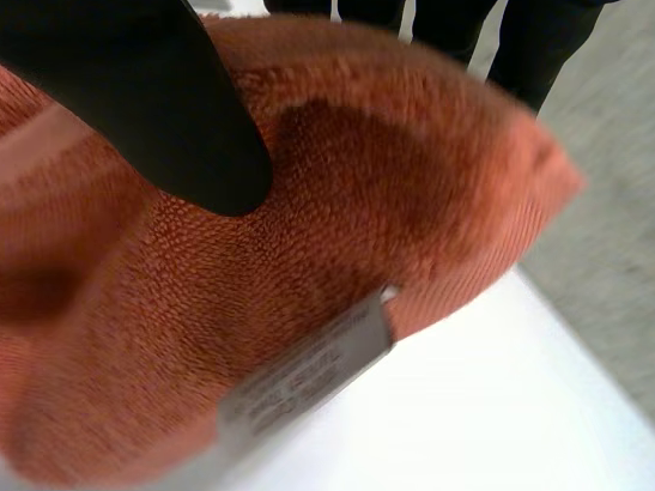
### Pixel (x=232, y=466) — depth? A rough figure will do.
The depth is 24 cm.

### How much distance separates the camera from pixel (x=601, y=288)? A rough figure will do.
I'd estimate 60 cm.

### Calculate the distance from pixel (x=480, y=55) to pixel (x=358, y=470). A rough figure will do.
Around 53 cm.

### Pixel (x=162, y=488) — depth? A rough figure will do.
Estimated at 21 cm.

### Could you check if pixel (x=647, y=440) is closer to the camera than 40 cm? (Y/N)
N

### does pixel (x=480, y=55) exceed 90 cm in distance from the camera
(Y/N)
N

